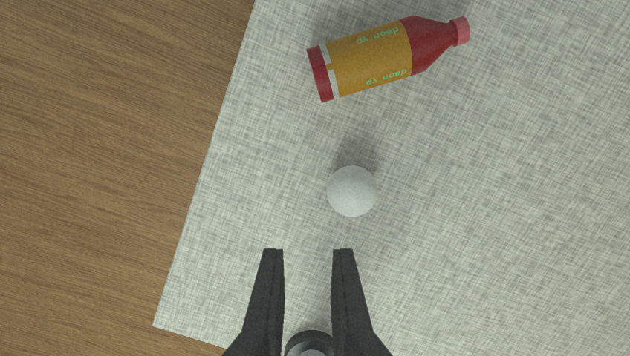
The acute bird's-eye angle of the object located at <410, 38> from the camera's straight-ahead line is 77°.
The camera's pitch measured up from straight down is 16°.
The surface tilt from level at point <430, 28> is 38°.
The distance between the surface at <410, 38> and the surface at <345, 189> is 0.183 m.
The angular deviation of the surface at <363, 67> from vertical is 78°.
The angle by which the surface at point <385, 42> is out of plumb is 69°.
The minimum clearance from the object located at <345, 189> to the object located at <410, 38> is 0.086 m.
